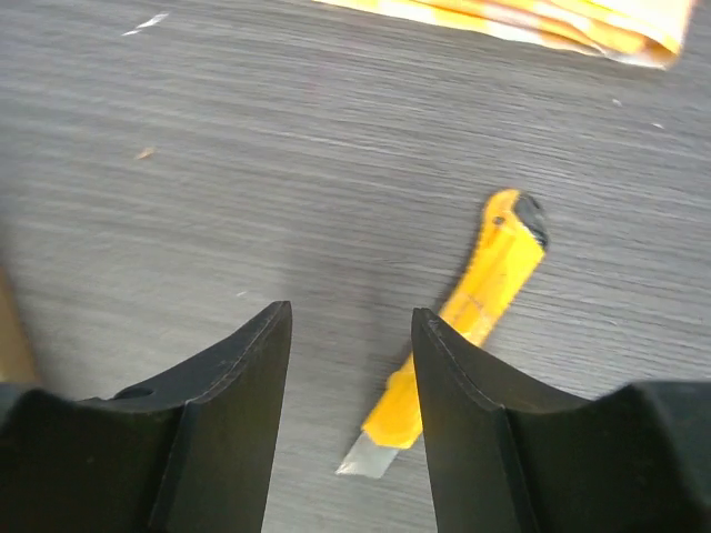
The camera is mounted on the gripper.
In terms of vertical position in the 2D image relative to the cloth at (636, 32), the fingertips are further down.
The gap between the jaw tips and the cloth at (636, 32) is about 17.7 cm.
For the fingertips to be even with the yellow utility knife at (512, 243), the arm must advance 4.8 cm.
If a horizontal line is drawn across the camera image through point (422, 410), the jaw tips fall above it.
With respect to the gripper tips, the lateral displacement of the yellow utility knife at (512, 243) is 7.1 cm to the right.
